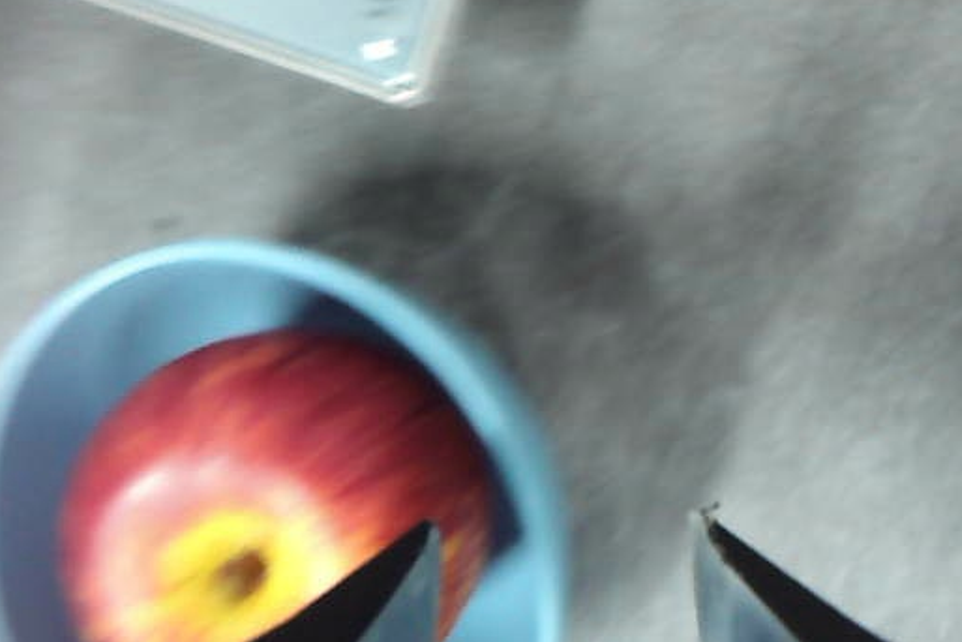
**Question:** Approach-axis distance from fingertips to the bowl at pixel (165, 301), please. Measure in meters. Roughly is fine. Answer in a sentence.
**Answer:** Along the tool axis, the bowl at pixel (165, 301) sits beyond the tool tip by 0.04 m.

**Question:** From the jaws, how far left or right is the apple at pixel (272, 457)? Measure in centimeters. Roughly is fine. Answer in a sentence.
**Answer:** The lateral offset of the apple at pixel (272, 457) from the gripper fingertips is 5 cm to the left.

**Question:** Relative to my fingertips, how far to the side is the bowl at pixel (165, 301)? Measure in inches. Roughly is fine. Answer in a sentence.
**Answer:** For the fingers to line up with the bowl at pixel (165, 301), the hand should shift 3 in to the left.

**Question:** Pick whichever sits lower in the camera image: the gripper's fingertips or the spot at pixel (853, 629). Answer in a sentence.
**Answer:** The spot at pixel (853, 629) is lower in the camera image.

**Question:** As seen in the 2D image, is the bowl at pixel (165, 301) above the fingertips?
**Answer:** Yes.

